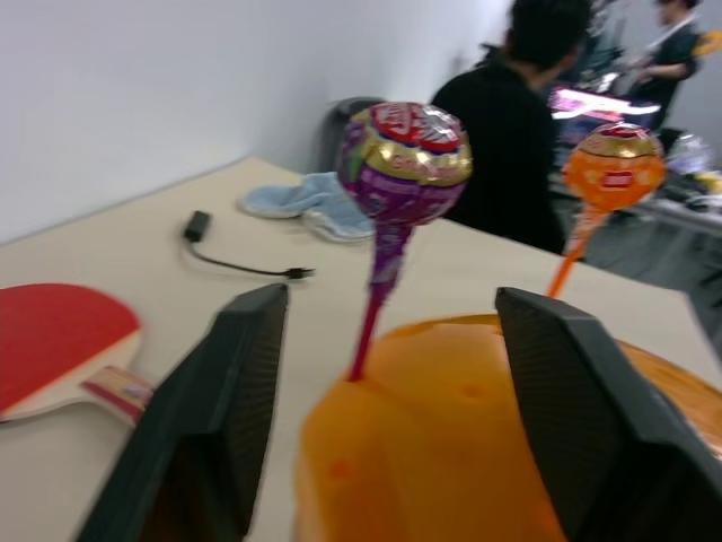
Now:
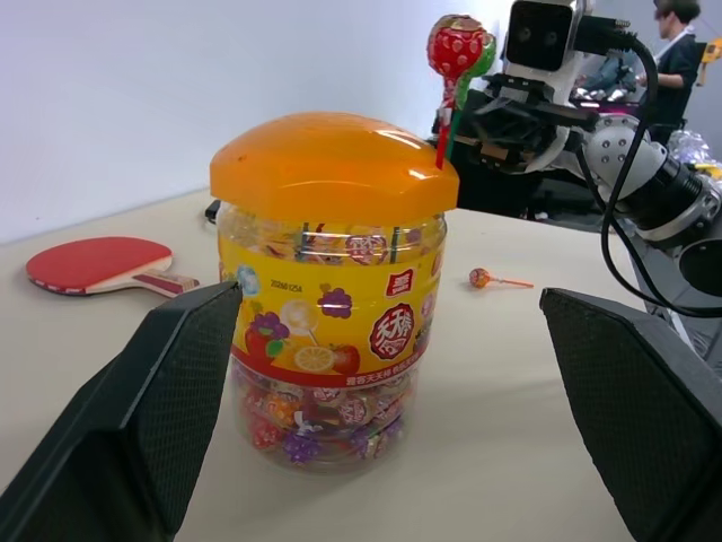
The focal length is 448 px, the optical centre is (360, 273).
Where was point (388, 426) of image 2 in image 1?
out of view
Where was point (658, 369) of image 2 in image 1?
on the gripper
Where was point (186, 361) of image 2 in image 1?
on the gripper
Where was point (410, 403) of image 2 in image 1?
out of view
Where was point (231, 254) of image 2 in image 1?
out of view
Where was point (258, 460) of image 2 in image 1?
out of view
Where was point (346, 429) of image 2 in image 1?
out of view
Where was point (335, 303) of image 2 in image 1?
out of view
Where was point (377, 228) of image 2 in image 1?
out of view
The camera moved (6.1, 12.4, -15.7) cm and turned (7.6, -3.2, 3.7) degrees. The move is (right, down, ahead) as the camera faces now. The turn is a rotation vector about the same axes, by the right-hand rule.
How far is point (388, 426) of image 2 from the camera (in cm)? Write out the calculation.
Same point in image 1: out of view, so can't triangulate
Estimated depth ≈ 28.5 cm
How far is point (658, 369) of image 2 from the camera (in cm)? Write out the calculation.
Same point in image 1: it moves with the camera, so can't triangulate
Estimated depth ≈ 6.4 cm
